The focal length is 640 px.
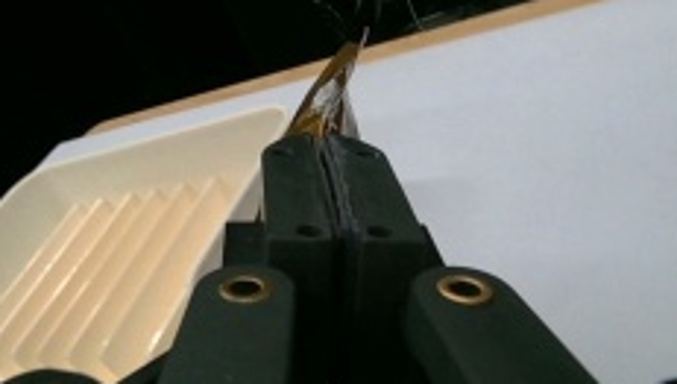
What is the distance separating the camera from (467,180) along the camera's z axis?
0.356 metres

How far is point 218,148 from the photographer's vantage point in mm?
344

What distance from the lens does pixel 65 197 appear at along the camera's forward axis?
1.381ft

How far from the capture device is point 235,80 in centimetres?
163.2

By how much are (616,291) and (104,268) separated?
24.8cm

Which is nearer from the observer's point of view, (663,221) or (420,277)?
(420,277)

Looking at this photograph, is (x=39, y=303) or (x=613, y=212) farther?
(x=39, y=303)

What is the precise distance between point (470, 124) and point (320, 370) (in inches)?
12.83

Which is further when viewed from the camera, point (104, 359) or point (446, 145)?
point (446, 145)

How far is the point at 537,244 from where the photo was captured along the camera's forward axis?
30.0 centimetres

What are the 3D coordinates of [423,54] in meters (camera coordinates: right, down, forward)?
(0.063, -0.106, 0.495)

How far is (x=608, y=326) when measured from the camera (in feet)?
0.834

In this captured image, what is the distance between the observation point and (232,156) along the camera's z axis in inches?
13.53

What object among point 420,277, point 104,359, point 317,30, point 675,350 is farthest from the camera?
point 317,30

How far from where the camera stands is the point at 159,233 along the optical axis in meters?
0.346

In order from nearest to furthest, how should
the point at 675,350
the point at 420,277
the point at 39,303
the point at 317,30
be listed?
the point at 420,277
the point at 675,350
the point at 39,303
the point at 317,30

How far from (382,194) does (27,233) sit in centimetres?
38.4

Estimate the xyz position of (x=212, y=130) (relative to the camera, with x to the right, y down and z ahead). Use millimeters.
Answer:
(-68, -33, 338)

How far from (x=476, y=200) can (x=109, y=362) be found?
197 millimetres

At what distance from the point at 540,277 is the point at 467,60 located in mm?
215

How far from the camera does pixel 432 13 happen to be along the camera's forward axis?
6.614 ft

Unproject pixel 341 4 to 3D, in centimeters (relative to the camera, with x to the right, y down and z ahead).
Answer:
(0.5, -59.7, 201.6)

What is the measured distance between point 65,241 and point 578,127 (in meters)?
0.317
